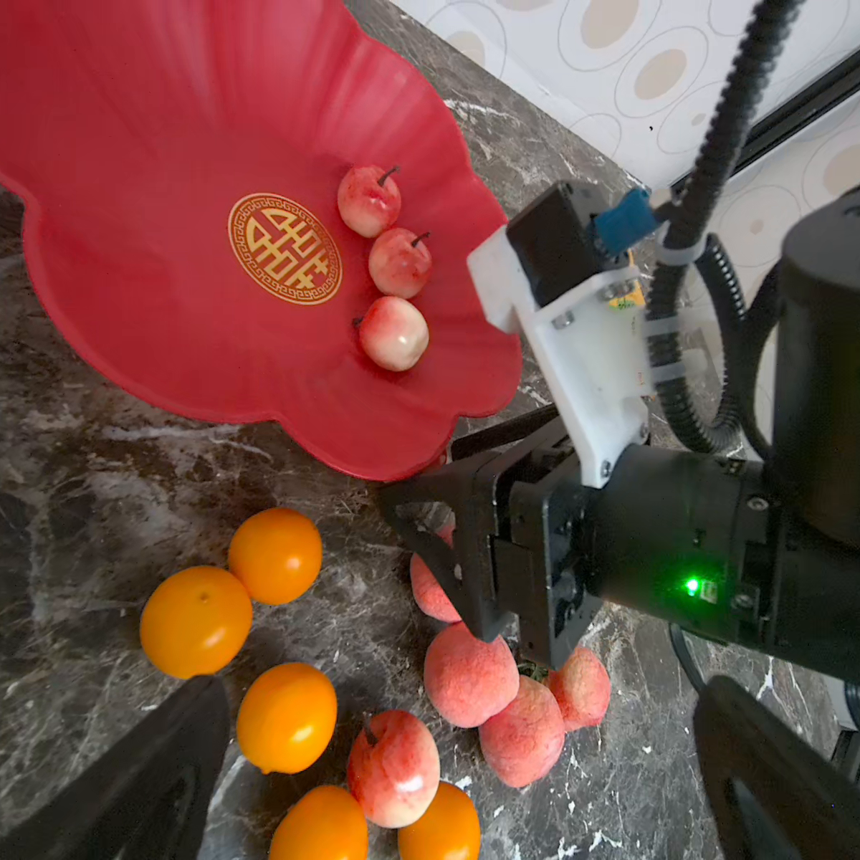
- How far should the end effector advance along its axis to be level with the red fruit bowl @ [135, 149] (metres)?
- 0.176m
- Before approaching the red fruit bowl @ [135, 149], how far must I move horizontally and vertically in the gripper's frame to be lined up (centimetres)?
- Left: 14.0cm, then up: 9.5cm
